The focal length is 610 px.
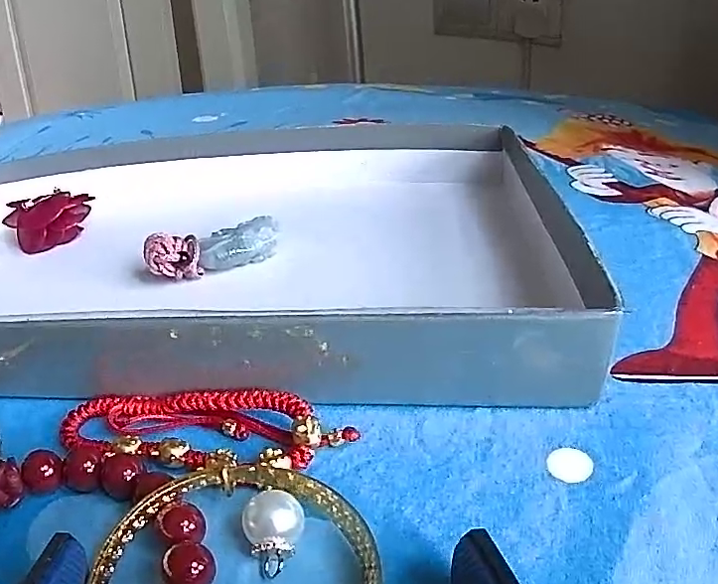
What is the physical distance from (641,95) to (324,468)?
0.81m

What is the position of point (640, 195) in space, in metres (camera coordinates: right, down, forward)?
(0.157, -0.058, 0.316)

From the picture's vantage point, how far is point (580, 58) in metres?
0.77

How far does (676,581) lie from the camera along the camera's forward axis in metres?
0.12

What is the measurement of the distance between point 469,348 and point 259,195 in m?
0.17

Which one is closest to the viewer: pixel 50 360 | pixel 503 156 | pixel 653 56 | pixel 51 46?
pixel 50 360

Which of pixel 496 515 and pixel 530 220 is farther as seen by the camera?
pixel 530 220

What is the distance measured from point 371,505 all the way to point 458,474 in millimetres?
24

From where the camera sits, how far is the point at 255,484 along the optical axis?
14.2 cm

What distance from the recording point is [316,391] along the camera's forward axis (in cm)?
16.7

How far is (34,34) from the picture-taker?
2.963ft

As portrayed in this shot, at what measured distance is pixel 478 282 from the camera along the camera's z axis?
8.84 inches

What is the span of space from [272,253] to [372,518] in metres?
0.13

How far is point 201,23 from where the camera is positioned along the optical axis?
2.677 ft

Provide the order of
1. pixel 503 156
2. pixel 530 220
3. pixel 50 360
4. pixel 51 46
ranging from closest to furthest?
pixel 50 360, pixel 530 220, pixel 503 156, pixel 51 46

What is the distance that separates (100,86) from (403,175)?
2.691ft

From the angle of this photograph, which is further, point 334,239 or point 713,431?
point 334,239

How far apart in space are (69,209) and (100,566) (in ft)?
0.63

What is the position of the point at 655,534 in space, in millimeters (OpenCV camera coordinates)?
(74, 55, 128)

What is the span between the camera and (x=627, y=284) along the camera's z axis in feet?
0.76

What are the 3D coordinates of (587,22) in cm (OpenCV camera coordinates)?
(31.9, -37.6, 74.6)

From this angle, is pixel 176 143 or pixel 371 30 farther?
pixel 371 30

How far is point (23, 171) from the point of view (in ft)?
1.03
